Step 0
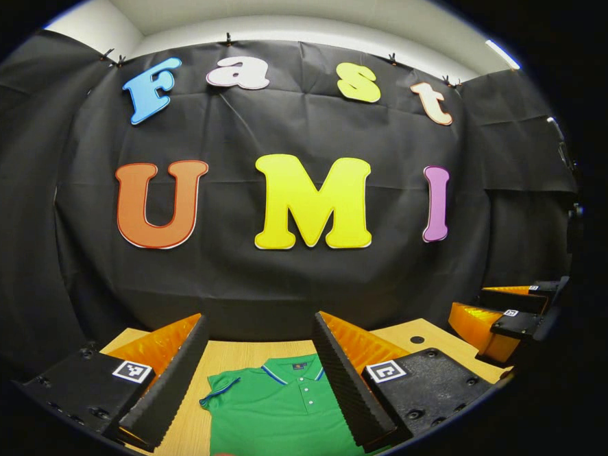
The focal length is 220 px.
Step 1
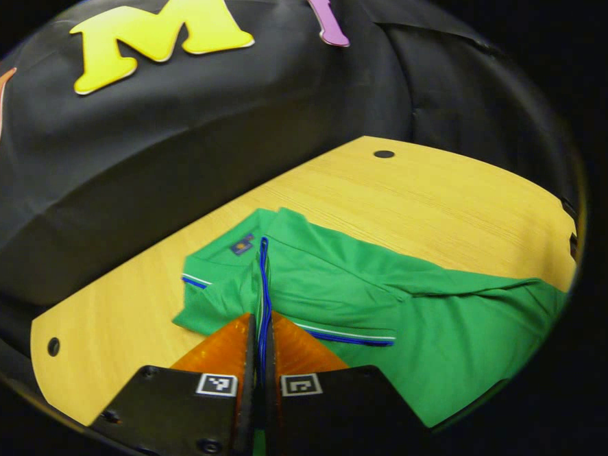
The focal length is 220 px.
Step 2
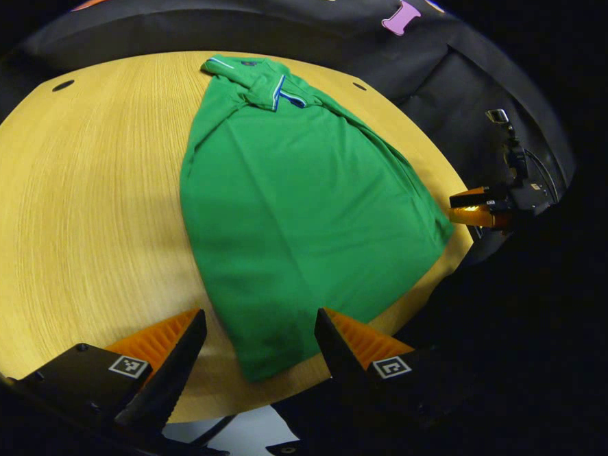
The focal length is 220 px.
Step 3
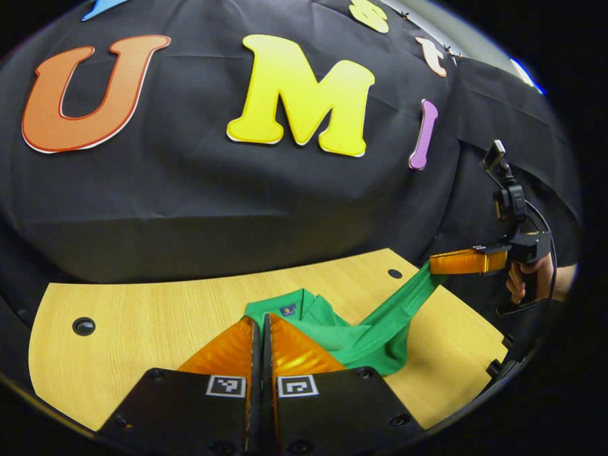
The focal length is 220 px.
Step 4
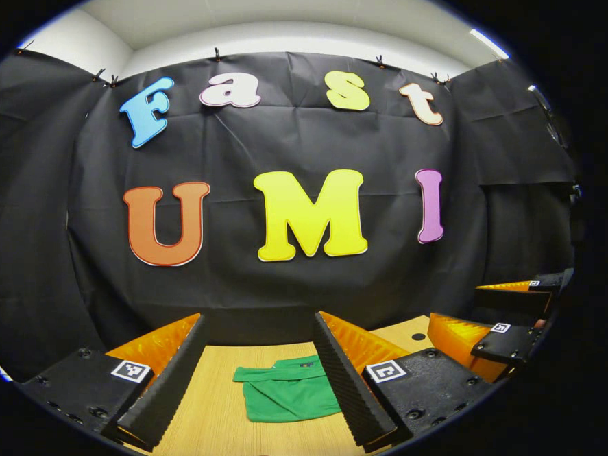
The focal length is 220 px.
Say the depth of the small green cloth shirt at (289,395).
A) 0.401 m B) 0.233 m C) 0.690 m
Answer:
A
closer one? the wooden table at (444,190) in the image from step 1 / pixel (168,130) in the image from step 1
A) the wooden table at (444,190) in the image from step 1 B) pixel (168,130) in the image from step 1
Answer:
B
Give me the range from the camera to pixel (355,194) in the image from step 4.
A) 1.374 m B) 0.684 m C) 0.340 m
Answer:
B
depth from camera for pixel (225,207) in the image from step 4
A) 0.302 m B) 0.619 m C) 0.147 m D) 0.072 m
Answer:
B
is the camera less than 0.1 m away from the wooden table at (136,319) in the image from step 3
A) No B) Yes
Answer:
A
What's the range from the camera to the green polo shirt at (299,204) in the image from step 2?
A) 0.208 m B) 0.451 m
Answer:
A
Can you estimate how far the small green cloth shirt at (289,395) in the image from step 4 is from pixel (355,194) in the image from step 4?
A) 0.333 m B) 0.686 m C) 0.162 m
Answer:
B
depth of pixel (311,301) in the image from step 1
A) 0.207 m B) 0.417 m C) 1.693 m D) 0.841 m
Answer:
A
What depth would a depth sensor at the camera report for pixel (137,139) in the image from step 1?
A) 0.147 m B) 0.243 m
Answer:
B
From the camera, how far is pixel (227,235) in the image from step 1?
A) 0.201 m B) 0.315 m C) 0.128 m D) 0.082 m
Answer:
B
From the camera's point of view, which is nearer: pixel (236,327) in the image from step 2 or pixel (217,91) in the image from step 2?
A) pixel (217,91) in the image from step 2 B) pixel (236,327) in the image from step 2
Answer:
B
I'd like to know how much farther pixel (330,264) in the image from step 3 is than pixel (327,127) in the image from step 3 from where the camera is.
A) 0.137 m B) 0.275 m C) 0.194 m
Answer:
C
